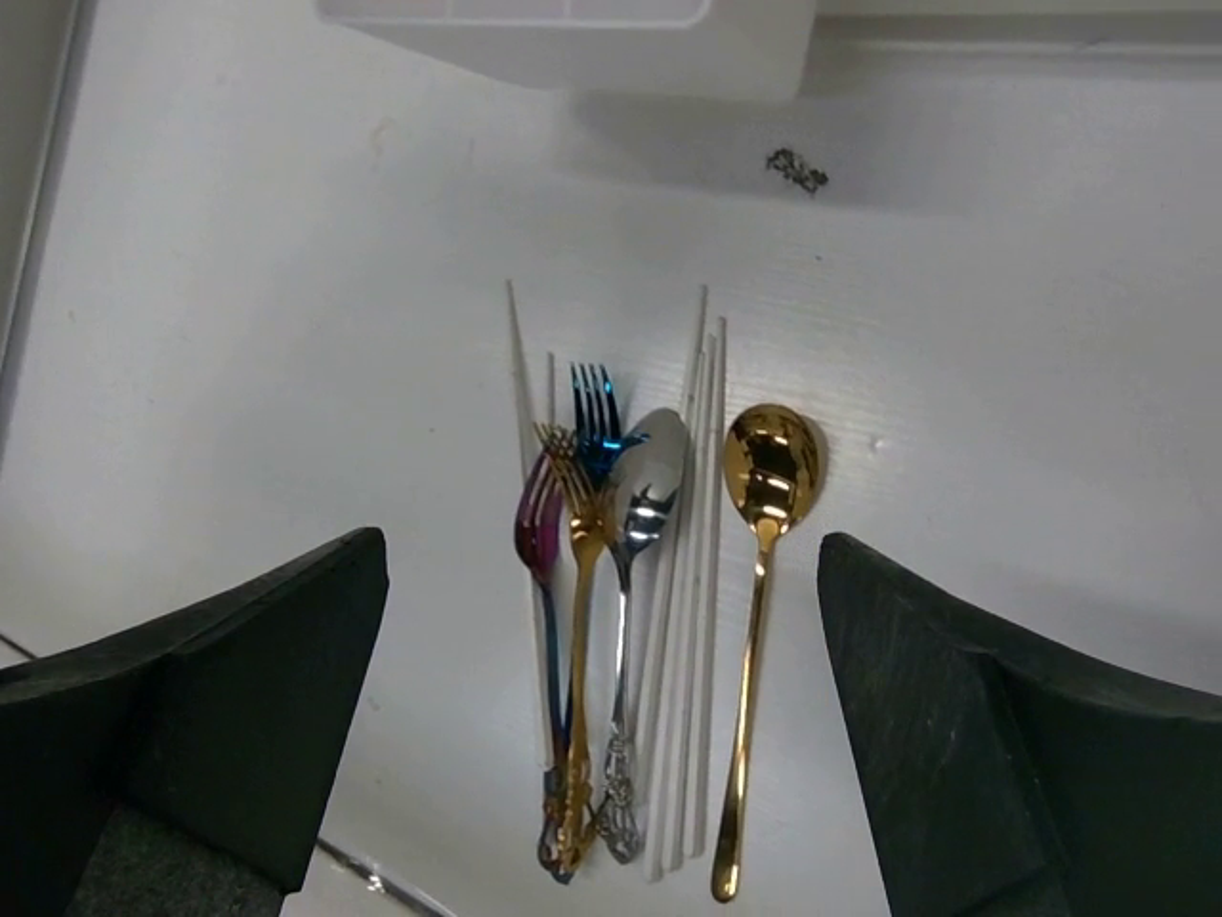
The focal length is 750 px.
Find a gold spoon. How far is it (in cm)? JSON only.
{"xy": [770, 463], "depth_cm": 29.7}
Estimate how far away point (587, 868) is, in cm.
34.1
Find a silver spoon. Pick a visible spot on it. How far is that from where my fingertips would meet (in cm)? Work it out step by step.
Where the fingertips would meet: at (598, 549), depth ~ 14.9 cm
Silver spoon: at (646, 476), depth ~ 33.9 cm
Ahead = object depth - fingertip depth = 33.9 - 14.9 = 19.0 cm
Right of the fingertips ~ 1.4 cm
Down from the fingertips ~ -0.8 cm
Straight-line distance = sqrt(ahead**2 + right**2 + down**2) = sqrt(19.0**2 + 1.4**2 + (-0.8)**2) = 19.1 cm
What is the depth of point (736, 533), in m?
0.32
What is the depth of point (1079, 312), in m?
0.27
